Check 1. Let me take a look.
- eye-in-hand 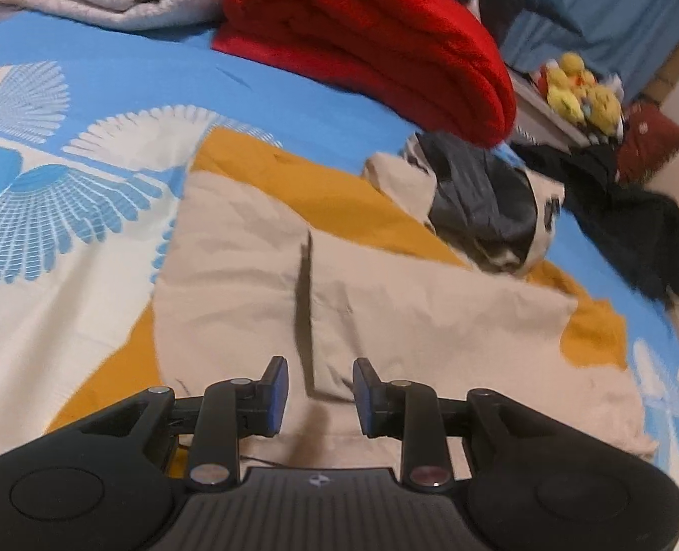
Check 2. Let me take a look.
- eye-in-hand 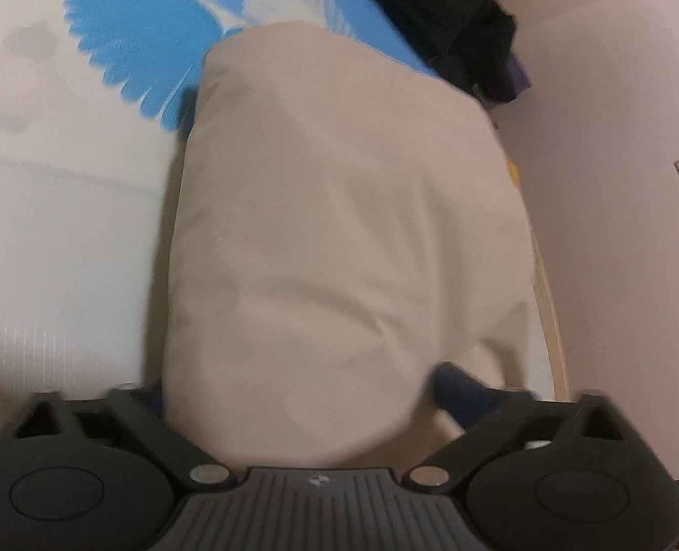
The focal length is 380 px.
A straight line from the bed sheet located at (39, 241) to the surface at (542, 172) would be 136.0 cm long.
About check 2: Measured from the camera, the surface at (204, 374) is 10.0 cm away.
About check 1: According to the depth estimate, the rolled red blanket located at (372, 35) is 52.3 cm from the camera.
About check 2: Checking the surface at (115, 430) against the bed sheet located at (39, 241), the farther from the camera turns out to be the bed sheet located at (39, 241).
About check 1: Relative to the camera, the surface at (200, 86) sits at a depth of 43.7 cm.
